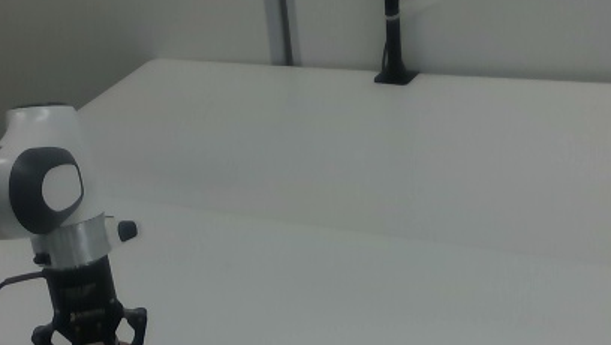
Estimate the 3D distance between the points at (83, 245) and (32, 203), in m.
0.118
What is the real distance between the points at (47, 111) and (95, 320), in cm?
25.1
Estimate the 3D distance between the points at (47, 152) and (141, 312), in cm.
23.8
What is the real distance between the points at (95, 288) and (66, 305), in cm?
3.7
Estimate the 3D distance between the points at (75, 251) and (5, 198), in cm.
13.4
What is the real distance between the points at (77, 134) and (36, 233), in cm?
13.4
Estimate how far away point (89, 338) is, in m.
1.078
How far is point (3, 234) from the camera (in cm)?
93.3
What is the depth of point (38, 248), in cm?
102.2
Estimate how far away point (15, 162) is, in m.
0.907
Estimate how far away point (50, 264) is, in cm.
102.1
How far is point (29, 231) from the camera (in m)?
0.927
